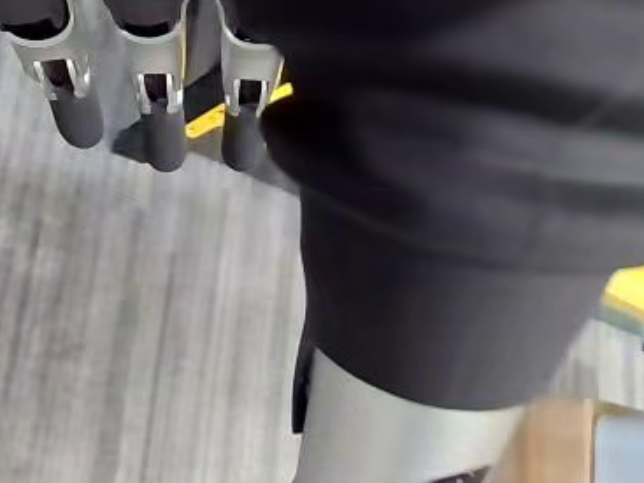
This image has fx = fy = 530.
distance camera to pixel x=400, y=331 = 0.066 meters.
line length pixel x=9, y=352 to pixel x=314, y=273 = 0.588 meters.
true distance pixel x=576, y=436 to pixel x=400, y=331 = 1.195 meters.
point-to-point distance pixel x=443, y=132–pixel x=385, y=187 = 0.008 meters.
viewer distance to pixel x=576, y=436 = 1.098 meters.
